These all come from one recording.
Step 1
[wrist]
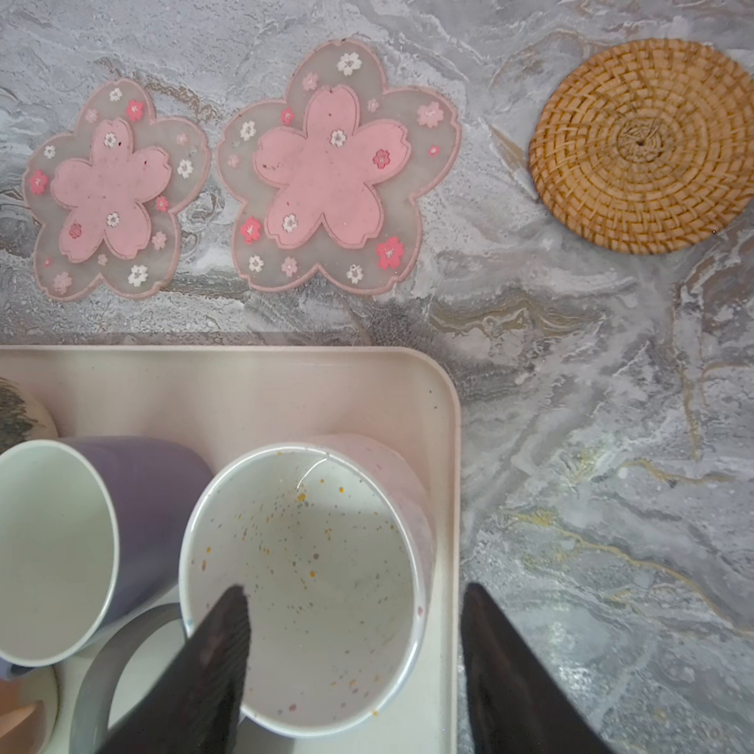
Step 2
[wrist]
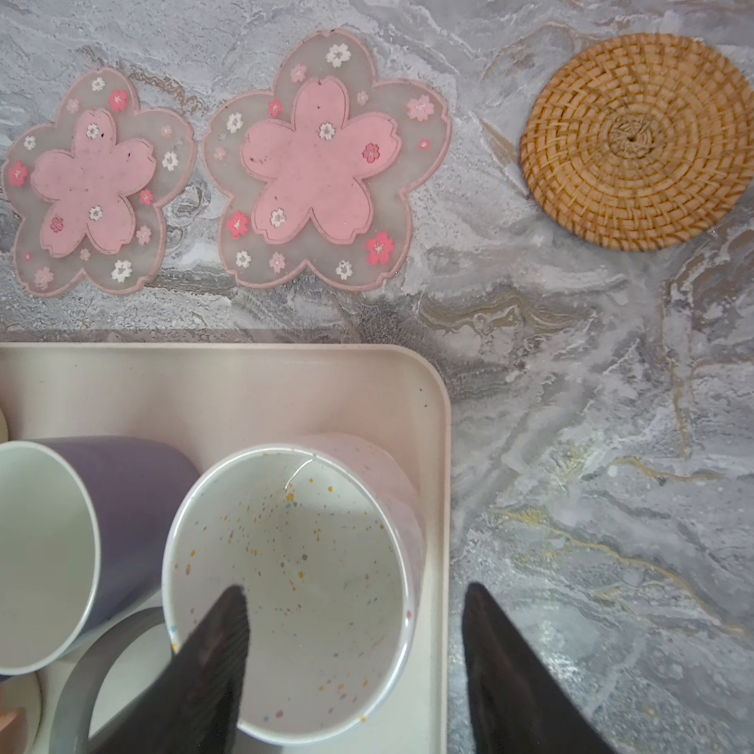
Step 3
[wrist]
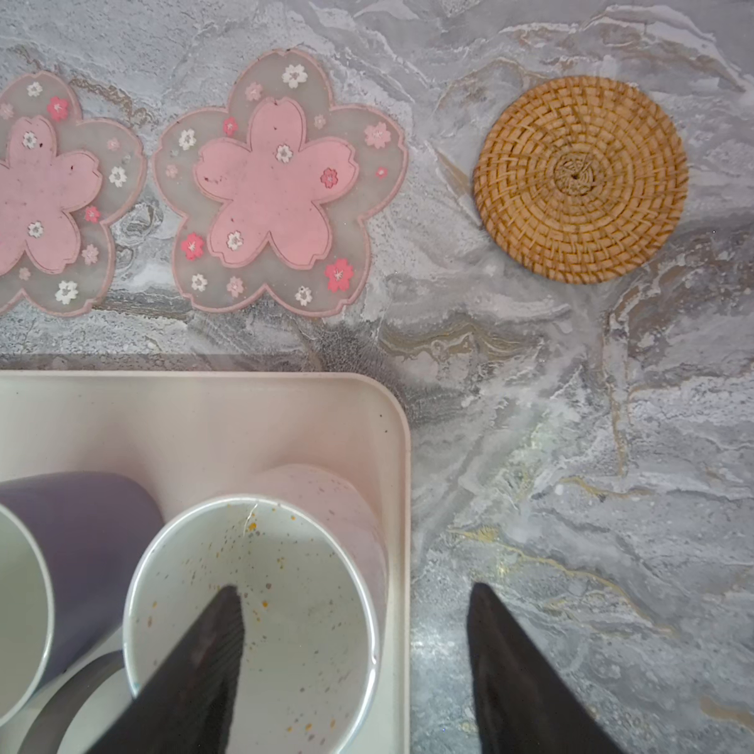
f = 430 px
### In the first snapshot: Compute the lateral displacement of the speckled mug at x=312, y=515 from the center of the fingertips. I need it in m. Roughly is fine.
left by 0.02 meters

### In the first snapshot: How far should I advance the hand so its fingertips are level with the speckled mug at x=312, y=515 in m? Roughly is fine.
approx. 0.11 meters

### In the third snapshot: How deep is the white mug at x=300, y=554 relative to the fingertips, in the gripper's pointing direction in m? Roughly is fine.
approx. 0.10 meters

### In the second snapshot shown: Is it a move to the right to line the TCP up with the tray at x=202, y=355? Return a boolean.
false

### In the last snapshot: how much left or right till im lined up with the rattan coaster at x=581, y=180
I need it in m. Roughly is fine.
right by 0.13 meters

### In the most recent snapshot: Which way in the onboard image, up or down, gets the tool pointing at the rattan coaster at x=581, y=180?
up

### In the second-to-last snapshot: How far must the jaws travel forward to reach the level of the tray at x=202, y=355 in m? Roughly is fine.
approx. 0.17 meters

